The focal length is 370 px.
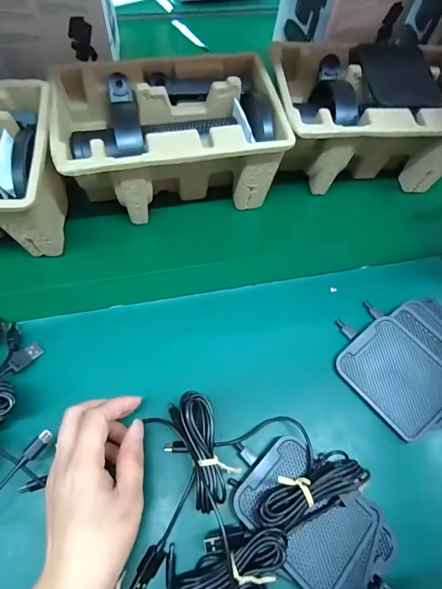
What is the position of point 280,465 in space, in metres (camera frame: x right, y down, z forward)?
(0.050, 0.143, 0.309)

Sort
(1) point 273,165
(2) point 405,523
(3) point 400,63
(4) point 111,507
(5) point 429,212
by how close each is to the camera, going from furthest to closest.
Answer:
1. (5) point 429,212
2. (3) point 400,63
3. (1) point 273,165
4. (2) point 405,523
5. (4) point 111,507

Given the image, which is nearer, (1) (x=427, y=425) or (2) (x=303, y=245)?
(1) (x=427, y=425)

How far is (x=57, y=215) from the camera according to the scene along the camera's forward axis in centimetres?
38.6

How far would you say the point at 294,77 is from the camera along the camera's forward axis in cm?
43.1

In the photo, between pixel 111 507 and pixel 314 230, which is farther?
pixel 314 230

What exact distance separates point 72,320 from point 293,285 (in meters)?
0.233

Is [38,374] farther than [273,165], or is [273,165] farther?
[273,165]

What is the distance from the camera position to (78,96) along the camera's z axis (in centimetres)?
39.1

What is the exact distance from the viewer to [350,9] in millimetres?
480

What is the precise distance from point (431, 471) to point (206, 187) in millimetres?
369

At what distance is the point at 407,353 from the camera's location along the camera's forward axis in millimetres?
360

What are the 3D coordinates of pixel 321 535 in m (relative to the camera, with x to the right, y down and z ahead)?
(0.079, 0.189, 0.291)

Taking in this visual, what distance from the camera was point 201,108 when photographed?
1.349ft

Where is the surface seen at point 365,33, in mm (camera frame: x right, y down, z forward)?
(208, -375, 534)

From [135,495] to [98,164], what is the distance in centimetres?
26.7

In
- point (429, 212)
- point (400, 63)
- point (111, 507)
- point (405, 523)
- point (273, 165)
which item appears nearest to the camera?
point (111, 507)

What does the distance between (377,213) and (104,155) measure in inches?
14.03

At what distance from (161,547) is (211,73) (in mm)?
457

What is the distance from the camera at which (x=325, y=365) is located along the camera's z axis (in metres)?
0.377

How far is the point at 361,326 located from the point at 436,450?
13.1 centimetres

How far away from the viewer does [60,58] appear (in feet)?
1.592

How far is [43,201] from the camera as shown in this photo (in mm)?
339
